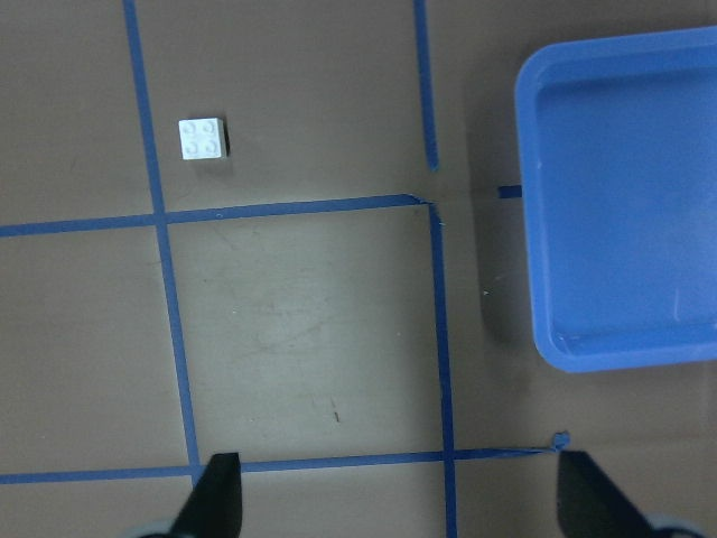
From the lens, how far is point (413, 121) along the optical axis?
1.443 ft

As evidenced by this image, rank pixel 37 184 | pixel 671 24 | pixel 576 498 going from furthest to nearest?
pixel 37 184
pixel 671 24
pixel 576 498

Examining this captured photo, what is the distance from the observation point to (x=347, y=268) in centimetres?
46.1

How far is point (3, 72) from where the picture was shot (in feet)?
1.435

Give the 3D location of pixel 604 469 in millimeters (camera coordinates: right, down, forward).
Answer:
(228, 190, 489)

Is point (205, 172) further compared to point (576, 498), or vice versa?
point (205, 172)

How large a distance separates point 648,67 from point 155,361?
496 mm

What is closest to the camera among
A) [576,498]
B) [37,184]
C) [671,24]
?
[576,498]

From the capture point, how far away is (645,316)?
46.3 centimetres

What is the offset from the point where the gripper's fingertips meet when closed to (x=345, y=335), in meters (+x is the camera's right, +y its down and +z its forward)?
(-0.028, 0.003, 0.310)

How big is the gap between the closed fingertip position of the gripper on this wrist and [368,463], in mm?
354

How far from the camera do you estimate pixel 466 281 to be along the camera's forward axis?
1.513 feet

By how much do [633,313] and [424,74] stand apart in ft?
0.918

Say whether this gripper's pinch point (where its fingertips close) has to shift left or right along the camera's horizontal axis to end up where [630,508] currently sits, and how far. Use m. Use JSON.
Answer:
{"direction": "right", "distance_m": 0.047}

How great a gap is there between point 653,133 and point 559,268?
136mm

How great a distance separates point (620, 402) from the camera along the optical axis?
1.568 feet

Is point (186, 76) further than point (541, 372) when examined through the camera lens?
No

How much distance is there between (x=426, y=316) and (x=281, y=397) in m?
0.154

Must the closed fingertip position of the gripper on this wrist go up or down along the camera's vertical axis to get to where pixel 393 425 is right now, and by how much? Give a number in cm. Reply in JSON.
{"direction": "down", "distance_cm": 8.8}

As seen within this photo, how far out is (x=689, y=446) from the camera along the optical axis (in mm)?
484

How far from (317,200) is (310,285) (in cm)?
7.6

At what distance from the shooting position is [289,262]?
461mm

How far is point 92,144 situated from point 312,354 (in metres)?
0.265

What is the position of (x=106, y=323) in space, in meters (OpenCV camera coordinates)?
(-0.234, 0.050, 0.472)

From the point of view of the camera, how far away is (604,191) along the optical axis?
1.461 ft

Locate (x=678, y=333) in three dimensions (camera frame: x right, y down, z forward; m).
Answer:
(0.276, 0.057, 0.454)
